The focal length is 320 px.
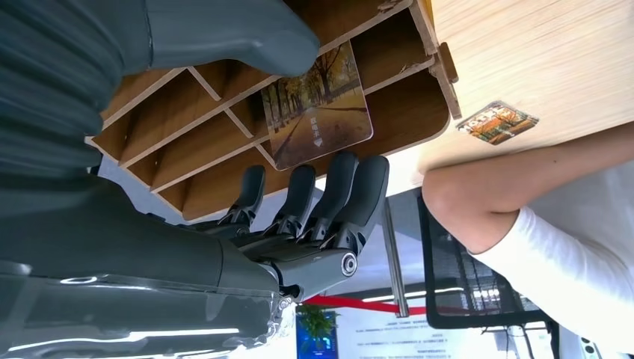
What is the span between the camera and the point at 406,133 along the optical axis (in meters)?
0.132

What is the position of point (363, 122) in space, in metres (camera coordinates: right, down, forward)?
(0.017, -0.022, 0.116)

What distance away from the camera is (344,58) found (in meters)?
0.121

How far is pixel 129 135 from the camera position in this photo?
176mm

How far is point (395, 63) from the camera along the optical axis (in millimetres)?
115

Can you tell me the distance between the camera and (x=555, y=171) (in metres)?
0.385

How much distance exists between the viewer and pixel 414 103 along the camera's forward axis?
0.438 feet

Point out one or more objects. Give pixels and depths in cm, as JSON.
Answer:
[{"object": "wooden tray", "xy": [187, 143], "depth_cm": 17.8}]

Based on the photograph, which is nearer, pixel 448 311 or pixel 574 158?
pixel 574 158

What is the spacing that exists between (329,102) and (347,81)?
0.033 ft

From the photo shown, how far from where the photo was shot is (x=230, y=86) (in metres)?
0.134

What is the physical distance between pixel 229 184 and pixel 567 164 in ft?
1.328

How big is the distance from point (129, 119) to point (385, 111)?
0.143 meters

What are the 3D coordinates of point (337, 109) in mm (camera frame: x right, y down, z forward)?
(8, -28, 122)

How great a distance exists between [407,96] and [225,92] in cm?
7.7

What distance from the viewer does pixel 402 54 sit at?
11.5 cm
